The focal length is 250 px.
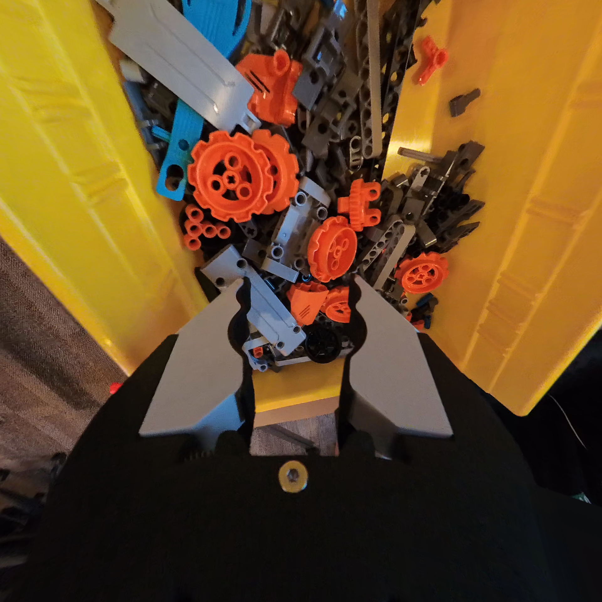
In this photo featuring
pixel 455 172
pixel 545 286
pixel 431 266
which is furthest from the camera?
pixel 431 266

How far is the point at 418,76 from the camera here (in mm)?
135

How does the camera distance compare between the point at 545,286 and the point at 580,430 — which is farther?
the point at 580,430

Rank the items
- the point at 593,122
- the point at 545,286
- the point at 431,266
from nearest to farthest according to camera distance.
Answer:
the point at 593,122 → the point at 545,286 → the point at 431,266

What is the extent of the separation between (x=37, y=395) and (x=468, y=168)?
1.81 m

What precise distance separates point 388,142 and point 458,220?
0.07 meters

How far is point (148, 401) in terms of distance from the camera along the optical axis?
0.226 feet

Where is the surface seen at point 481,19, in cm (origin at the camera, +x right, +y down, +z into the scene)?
(8.9, -13.9, 12.5)

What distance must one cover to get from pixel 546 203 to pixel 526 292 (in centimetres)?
5.0

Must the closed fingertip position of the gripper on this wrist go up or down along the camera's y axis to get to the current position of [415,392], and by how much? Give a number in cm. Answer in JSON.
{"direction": "down", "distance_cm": 4.0}

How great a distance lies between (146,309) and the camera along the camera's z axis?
0.11m

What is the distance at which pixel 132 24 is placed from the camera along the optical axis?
0.10 m

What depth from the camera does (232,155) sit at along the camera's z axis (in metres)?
0.12

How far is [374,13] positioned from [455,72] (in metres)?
0.06

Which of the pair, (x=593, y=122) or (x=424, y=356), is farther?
(x=593, y=122)

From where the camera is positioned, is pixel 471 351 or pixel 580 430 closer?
pixel 471 351

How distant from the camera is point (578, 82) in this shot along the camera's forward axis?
0.348 ft

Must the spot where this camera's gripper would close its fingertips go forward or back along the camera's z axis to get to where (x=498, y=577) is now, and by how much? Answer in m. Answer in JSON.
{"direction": "back", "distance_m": 0.114}

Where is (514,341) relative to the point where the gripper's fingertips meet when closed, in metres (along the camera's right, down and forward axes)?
(0.141, 0.041, 0.014)

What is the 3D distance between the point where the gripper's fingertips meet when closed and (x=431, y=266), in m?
0.11

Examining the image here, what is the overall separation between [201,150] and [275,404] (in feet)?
0.62

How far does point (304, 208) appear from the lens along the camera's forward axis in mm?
148

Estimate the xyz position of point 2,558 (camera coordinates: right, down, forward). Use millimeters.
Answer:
(-1503, 1297, 1274)

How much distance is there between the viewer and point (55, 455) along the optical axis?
150.0cm

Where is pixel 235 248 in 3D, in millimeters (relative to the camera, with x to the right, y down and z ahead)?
(-39, -31, 150)

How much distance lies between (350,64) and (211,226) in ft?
0.34

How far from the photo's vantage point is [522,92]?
12.6 centimetres
